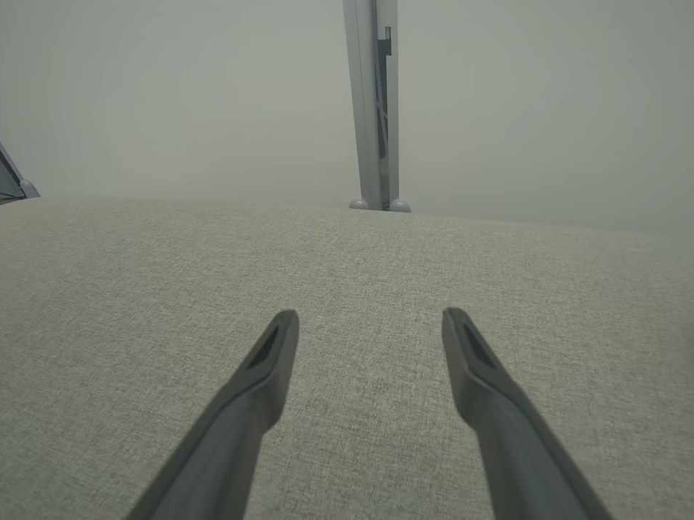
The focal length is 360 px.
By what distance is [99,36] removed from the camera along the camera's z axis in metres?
0.682

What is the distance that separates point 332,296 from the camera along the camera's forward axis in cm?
24.7

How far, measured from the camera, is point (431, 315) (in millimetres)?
222

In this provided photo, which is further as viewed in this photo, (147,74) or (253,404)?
(147,74)

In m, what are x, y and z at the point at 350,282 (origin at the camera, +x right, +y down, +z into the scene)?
(0.003, 0.017, 0.259)

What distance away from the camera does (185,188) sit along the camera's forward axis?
830mm

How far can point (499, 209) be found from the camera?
611mm

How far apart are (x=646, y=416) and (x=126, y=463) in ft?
0.807

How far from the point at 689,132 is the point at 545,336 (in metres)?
0.472

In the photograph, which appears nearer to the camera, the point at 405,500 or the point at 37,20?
the point at 405,500

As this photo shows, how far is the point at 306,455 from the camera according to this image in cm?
15.5

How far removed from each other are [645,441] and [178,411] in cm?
22.4

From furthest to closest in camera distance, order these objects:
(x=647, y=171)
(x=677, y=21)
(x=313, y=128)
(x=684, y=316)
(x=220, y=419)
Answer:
(x=313, y=128) → (x=647, y=171) → (x=677, y=21) → (x=684, y=316) → (x=220, y=419)

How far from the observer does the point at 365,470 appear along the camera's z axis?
0.147 metres

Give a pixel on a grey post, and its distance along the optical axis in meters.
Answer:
(376, 108), 0.601 meters

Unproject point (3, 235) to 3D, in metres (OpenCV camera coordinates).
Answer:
(-0.380, -0.027, 0.403)

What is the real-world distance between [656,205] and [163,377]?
2.175 feet

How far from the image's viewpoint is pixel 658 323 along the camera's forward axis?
7.95 inches
